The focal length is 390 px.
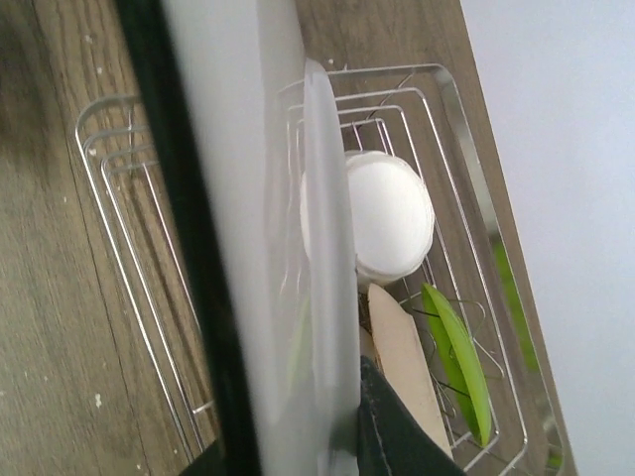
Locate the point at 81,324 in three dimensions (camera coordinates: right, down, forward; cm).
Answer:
(-17.5, 6.5, 28.7)

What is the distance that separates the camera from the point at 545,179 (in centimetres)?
50.8

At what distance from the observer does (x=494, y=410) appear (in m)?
0.489

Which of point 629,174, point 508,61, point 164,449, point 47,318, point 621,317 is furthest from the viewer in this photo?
point 508,61

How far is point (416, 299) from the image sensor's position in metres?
0.444

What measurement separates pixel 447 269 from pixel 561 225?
0.170m

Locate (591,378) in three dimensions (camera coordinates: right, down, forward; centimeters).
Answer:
(37.3, 19.0, 51.7)

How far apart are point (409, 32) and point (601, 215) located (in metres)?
0.328

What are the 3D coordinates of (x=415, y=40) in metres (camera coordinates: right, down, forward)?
(0.128, -0.255, 0.495)

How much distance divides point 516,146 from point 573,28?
0.147 meters

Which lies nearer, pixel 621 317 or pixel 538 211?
pixel 621 317

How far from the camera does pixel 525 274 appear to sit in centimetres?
55.6

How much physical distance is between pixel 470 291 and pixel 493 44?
0.337 meters

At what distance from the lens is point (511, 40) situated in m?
0.504

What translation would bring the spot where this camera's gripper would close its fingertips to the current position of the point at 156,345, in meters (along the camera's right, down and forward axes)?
(-0.130, 0.052, 0.215)

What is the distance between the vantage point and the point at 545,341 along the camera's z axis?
0.561 meters

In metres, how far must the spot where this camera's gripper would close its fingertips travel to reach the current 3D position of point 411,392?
0.165

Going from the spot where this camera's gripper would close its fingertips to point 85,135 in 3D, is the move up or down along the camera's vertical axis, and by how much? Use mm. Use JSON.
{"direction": "up", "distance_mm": 115}

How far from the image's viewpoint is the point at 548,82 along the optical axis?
0.477 m

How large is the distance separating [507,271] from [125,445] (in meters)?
0.363

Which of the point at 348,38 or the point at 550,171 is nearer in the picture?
the point at 348,38

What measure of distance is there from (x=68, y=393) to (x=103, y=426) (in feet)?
0.119

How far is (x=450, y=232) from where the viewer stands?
19.22 inches

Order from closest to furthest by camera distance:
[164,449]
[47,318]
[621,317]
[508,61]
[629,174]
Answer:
1. [47,318]
2. [164,449]
3. [629,174]
4. [621,317]
5. [508,61]

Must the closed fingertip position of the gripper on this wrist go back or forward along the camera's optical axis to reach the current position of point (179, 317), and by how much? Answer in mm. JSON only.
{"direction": "forward", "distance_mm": 226}

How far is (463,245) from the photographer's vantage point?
498 millimetres
